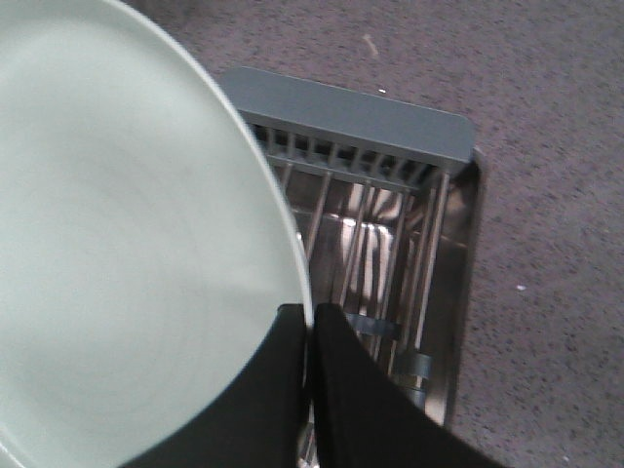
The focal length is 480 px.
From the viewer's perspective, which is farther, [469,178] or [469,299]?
[469,178]

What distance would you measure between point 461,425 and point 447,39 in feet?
0.914

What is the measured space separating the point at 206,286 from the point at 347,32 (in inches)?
11.16

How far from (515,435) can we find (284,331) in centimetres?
25.8

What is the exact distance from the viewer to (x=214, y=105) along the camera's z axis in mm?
141

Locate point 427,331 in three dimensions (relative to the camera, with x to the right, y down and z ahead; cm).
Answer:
(8.0, 7.9, 34.0)

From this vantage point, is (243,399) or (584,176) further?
(584,176)

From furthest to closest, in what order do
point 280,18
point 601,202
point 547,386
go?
point 280,18 > point 601,202 > point 547,386

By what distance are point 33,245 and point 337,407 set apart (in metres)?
0.145

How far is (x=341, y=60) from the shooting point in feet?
1.208

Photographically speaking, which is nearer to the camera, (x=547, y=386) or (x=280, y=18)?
(x=547, y=386)

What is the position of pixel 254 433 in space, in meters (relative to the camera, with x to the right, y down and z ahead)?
(-0.008, 0.029, 0.066)

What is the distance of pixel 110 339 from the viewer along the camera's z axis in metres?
0.170

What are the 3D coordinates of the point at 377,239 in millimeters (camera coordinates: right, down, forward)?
(55, 17, 410)

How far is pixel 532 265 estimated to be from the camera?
329 millimetres

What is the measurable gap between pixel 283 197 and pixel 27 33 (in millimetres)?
96

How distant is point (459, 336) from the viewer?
0.315 meters

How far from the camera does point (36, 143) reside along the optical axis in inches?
6.58

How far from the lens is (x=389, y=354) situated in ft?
1.232

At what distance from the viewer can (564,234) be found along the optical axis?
337mm

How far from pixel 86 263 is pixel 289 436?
5.10 inches

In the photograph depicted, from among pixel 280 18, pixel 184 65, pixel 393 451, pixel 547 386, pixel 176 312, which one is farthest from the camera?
pixel 280 18

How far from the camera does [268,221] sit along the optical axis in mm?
143
